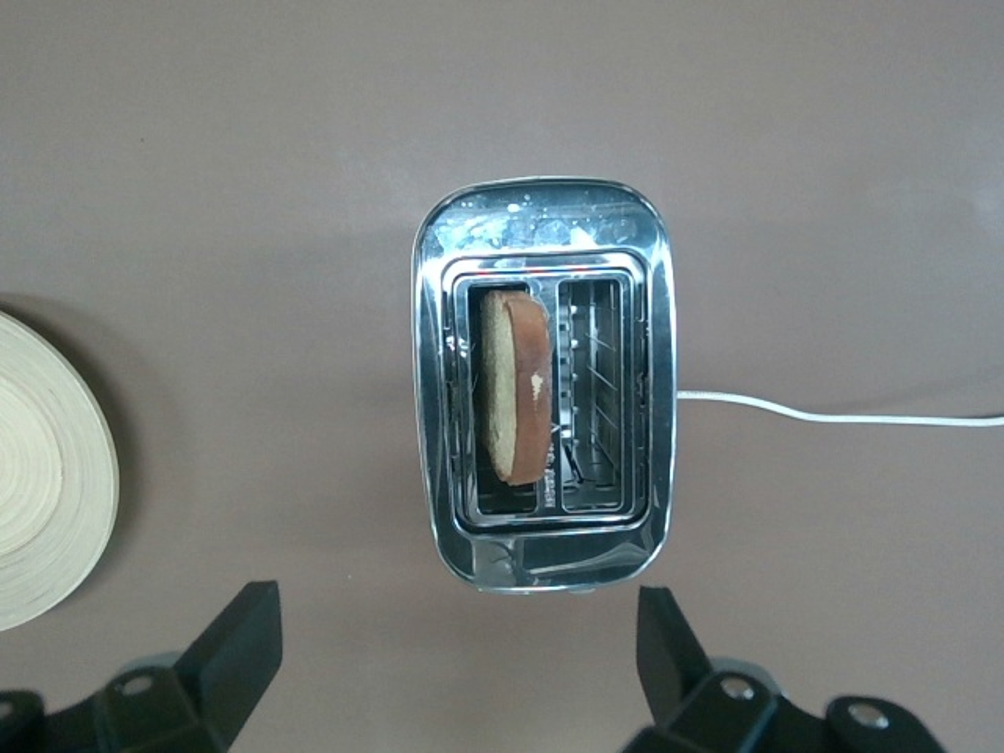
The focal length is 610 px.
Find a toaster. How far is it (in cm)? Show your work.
Location: (581, 243)
Opposite edges: (539, 177), (551, 588)
Size in the image = sqrt((551 - 539)^2 + (588 - 177)^2) = 411 px
Real size ≈ 24.7 cm
Distance = focal length * real size / size in the image = 610 * 24.7 / 411 = 36.7 cm
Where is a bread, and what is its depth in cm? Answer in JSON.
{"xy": [513, 317], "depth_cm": 30.7}
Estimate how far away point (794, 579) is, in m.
0.57
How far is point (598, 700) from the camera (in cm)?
58.9
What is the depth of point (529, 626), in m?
0.58
